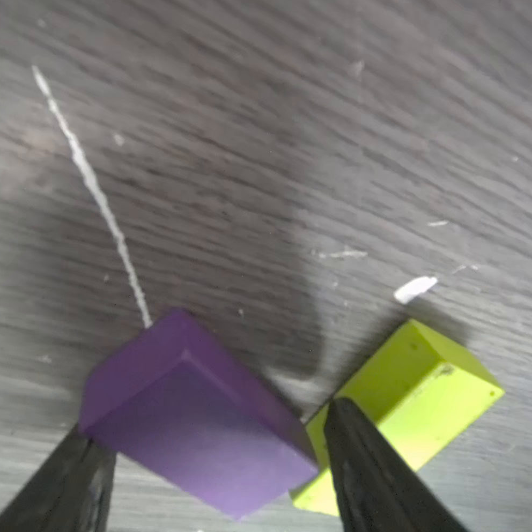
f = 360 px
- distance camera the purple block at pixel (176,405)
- About 7.6 cm.
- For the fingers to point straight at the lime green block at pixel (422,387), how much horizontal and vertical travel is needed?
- 5.0 cm right and 1.4 cm up.
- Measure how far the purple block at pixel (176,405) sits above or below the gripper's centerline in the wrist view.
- 2.1 cm up.
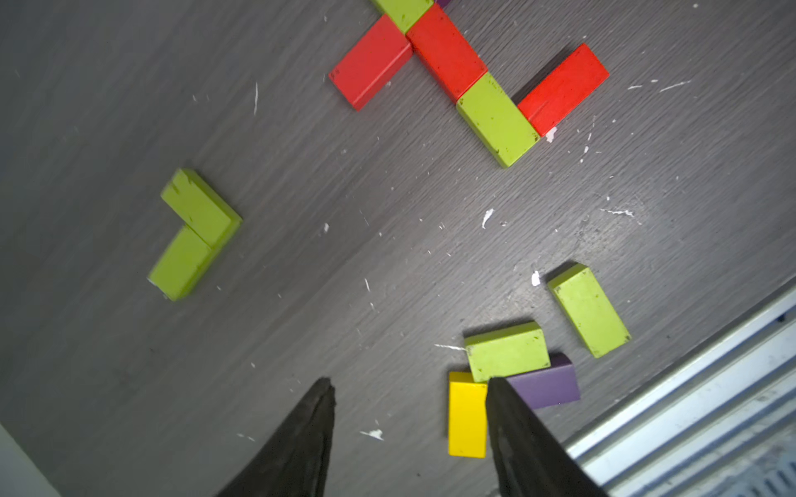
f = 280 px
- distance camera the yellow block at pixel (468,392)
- About 22.2 cm.
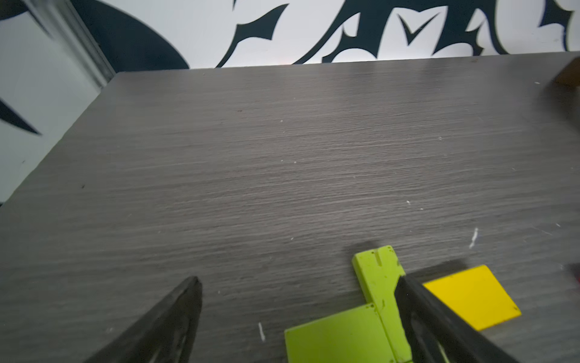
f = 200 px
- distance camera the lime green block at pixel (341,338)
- About 12.5 cm.
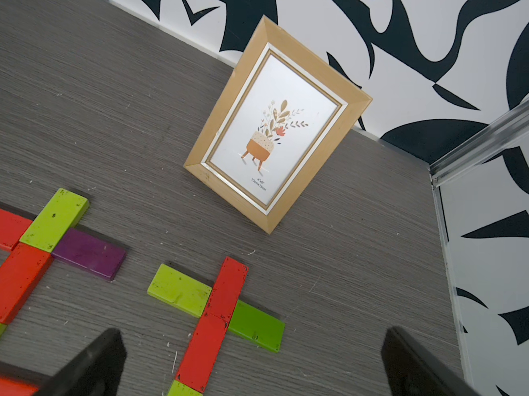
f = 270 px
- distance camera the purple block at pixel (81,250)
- About 26.4 cm.
